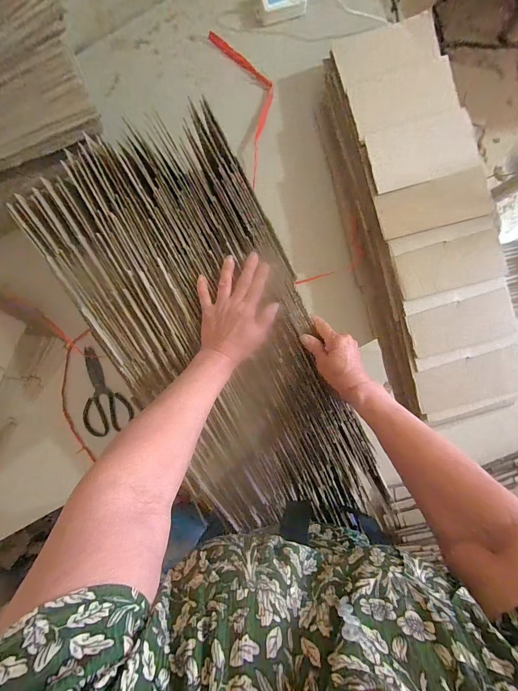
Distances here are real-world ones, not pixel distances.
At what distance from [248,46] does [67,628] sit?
0.881 meters

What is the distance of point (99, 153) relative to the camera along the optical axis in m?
0.451

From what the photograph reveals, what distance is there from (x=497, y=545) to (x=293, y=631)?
0.201 metres

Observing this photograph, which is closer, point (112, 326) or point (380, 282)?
point (112, 326)

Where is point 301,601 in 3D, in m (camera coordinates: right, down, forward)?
(0.031, 0.189, 0.208)

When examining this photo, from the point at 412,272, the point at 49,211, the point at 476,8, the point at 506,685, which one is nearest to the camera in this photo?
the point at 506,685

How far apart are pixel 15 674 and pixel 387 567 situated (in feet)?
0.788

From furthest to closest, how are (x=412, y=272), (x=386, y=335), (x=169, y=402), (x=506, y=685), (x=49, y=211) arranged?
(x=386, y=335)
(x=412, y=272)
(x=49, y=211)
(x=169, y=402)
(x=506, y=685)

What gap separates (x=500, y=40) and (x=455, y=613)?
1480mm

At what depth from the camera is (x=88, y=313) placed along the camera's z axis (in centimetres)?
45.3

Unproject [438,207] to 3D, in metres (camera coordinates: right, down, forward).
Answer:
(0.316, -0.241, 0.554)

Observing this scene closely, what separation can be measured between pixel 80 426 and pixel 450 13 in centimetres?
160.7

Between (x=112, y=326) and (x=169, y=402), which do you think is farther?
(x=112, y=326)

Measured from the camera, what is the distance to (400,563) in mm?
233

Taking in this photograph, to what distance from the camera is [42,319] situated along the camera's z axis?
0.620m

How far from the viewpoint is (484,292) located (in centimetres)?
56.3

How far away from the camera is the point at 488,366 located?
583mm

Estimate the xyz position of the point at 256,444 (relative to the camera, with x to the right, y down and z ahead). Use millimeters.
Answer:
(-6, 162, 469)

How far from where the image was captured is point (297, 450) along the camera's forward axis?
47.3 cm

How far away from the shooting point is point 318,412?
0.471 meters

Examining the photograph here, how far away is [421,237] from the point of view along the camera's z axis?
55.8 centimetres

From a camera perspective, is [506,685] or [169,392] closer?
[506,685]

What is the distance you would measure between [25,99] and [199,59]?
35.7cm
